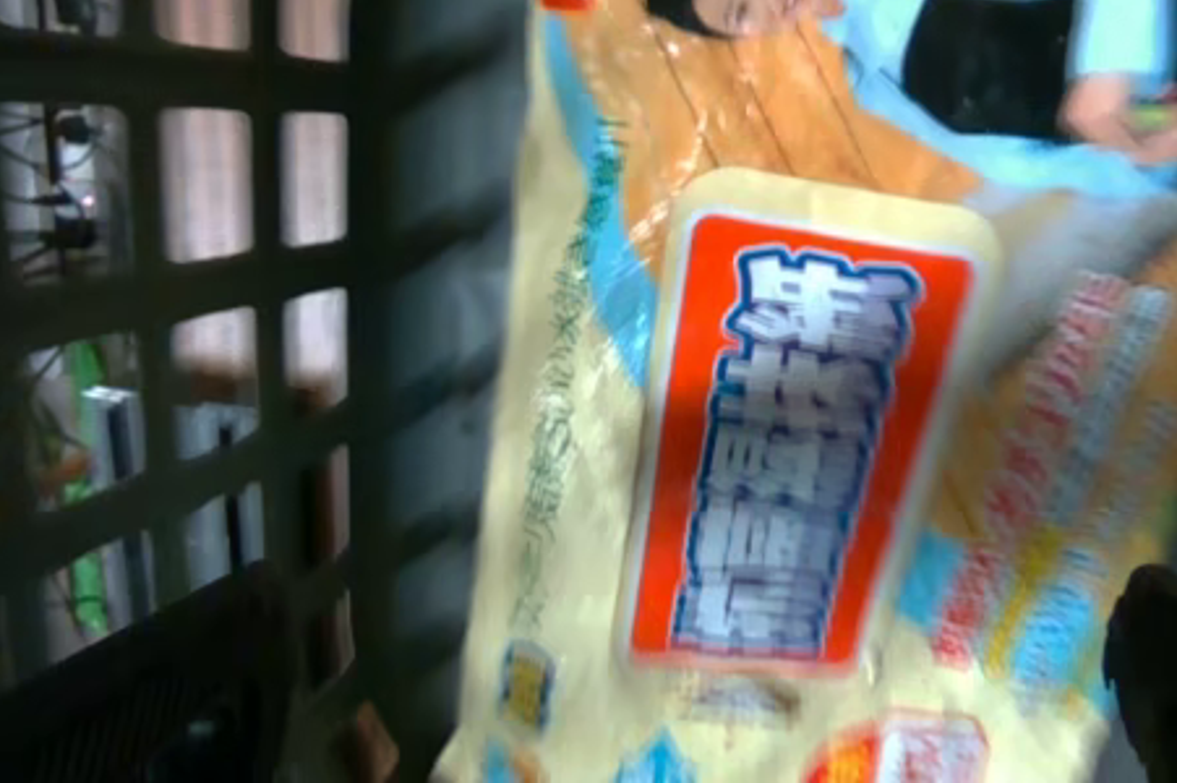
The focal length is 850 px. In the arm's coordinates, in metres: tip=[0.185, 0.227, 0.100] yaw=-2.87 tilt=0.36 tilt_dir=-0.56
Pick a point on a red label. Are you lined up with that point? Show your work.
Red label: pixel (799, 395)
Spot straight below the gripper: (762, 464)
Gap right in the image ≈ 0.005 m
Gap up in the image ≈ 0.012 m
Image right, in the arm's axes = (cos(yaw), sin(yaw)) = (cos(-2.87), sin(-2.87)) = (-0.963, -0.268)
Image up, in the arm's axes = (-sin(yaw), cos(yaw)) = (0.268, -0.963)
Move = gap right × image right + gap up × image up = 0.005 × (-0.963, -0.268) + 0.012 × (0.268, -0.963) = (-0.002, -0.013) m
Goal = tip + move = (0.185, 0.227) + (-0.002, -0.013) = (0.183, 0.214) m
Length of the move = √((-0.002)² + (-0.013)²) = 0.013 m
Lined up (within 0.02 m)? 0.013 < 0.02, so yes
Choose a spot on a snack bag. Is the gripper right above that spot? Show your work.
Snack bag: pixel (1008, 37)
Spot straight below the gripper: (762, 464)
Gap right in the image ≈ 0.033 m
Gap up in the image ≈ 0.067 m
Image right, in the arm's axes = (cos(yaw), sin(yaw)) = (cos(-2.87), sin(-2.87)) = (-0.963, -0.268)
Image up, in the arm's axes = (-sin(yaw), cos(yaw)) = (0.268, -0.963)
Move = gap right × image right + gap up × image up = 0.033 × (-0.963, -0.268) + 0.067 × (0.268, -0.963) = (-0.014, -0.073) m
Goal = tip + move = (0.185, 0.227) + (-0.014, -0.073) = (0.171, 0.154) m
Length of the move = √((-0.014)² + (-0.073)²) = 0.074 m
Lined up (within 0.02 m)? 0.074 ≥ 0.02, so no
